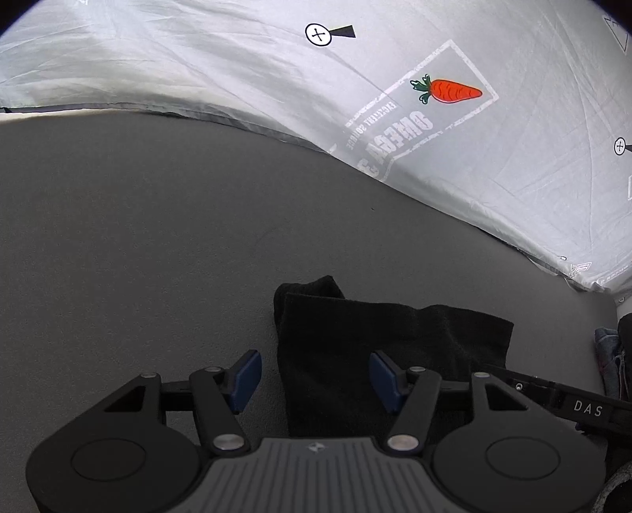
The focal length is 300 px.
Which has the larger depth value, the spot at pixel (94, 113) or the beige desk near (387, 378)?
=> not in view
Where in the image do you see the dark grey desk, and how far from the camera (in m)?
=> (138, 236), 0.186m
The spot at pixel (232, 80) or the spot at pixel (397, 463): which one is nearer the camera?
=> spot at pixel (397, 463)
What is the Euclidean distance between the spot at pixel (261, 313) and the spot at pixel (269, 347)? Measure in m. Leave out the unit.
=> 0.025
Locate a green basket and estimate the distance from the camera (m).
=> not in frame
